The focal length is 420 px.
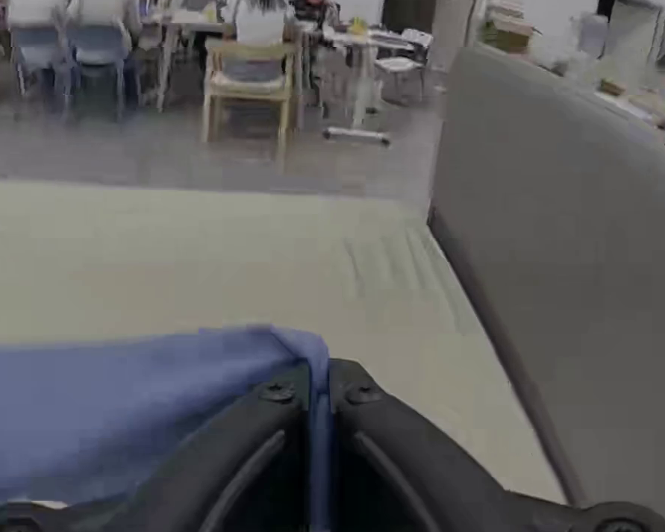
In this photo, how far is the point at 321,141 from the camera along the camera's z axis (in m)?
2.946

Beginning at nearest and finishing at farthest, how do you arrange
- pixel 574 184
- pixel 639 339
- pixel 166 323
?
pixel 639 339 → pixel 574 184 → pixel 166 323

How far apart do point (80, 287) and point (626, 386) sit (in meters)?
0.986

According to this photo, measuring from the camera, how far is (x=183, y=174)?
228.8cm

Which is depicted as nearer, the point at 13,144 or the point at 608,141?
the point at 608,141

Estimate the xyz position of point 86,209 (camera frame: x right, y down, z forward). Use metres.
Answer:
(-0.678, -0.135, 1.039)

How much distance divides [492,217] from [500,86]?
0.275 metres

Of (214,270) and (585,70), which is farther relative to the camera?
(585,70)

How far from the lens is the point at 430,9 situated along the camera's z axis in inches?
219.93

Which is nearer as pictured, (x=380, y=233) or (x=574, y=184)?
(x=574, y=184)

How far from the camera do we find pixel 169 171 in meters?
2.299

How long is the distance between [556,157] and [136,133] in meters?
2.796

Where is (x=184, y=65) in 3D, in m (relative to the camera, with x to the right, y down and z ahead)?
(-1.486, -1.964, 3.727)

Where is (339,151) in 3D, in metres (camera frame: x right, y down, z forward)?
(0.049, -0.789, 2.850)

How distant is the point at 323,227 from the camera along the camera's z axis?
3.679ft

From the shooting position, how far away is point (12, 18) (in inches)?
84.10

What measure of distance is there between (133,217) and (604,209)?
41.62 inches

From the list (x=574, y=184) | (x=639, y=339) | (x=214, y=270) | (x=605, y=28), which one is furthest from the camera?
(x=605, y=28)

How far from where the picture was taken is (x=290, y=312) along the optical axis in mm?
858

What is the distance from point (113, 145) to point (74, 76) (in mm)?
775

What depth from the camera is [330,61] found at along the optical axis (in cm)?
322.6

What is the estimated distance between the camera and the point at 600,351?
1.722 ft

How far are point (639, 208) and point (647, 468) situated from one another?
333 millimetres
